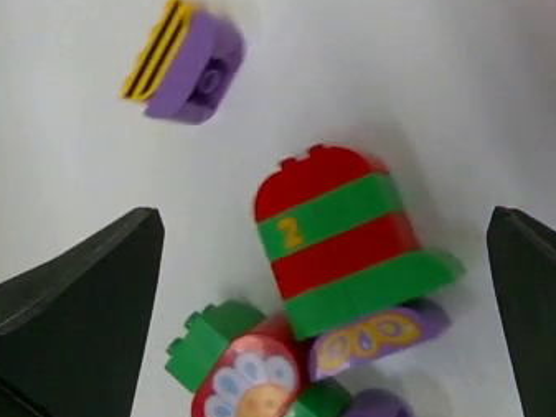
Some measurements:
How wide is the purple-and-yellow brick, so I know how far to open the claw? [cm] A rough figure will do.
5 cm
